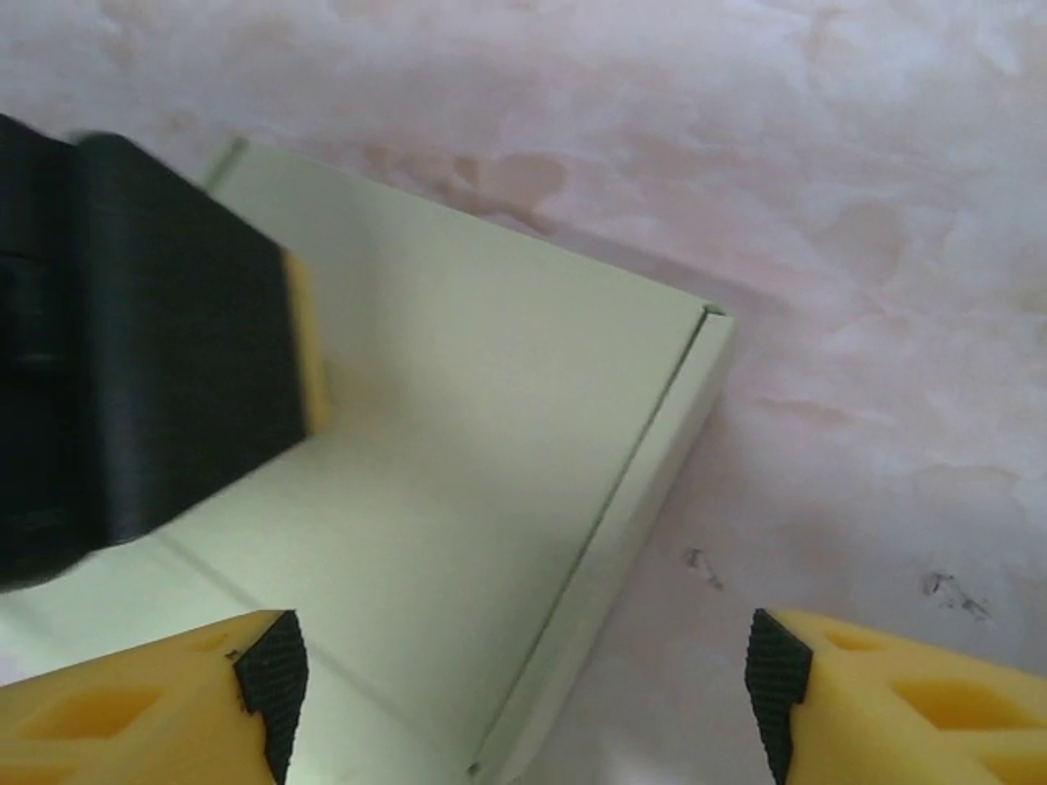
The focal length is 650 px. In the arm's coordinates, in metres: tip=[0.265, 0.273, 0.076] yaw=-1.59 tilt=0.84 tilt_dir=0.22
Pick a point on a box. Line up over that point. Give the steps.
Box: at (475, 426)
Going straight down, the gripper lands at: (566, 641)
Gap right in the picture ≈ -0.018 m
Gap up in the picture ≈ 0.043 m
Picture right, in the arm's axes = (cos(yaw), sin(yaw)) = (cos(-1.59), sin(-1.59)) = (-0.019, -1.000)
Picture up, in the arm's axes = (-sin(yaw), cos(yaw)) = (1.000, -0.019)
Move = gap right * picture right + gap up * picture up = -0.018 * (-0.019, -1.000) + 0.043 * (1.000, -0.019) = (0.043, 0.017) m
New position = tip + move = (0.265, 0.273) + (0.043, 0.017) = (0.308, 0.290) m
Length of the move = sqrt(0.043^2 + 0.017^2) = 0.046 m
Lined up already (within 0.02 m)? 0.046 >= 0.02, so no
